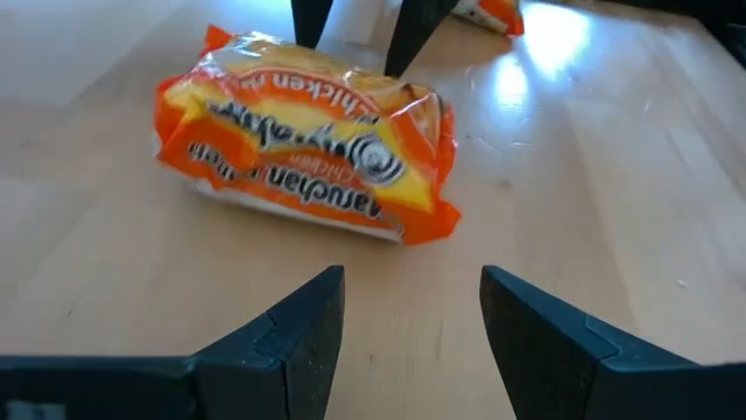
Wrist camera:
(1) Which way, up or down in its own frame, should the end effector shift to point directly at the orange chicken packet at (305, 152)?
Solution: up
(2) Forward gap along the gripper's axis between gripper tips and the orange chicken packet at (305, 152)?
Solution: 5 cm
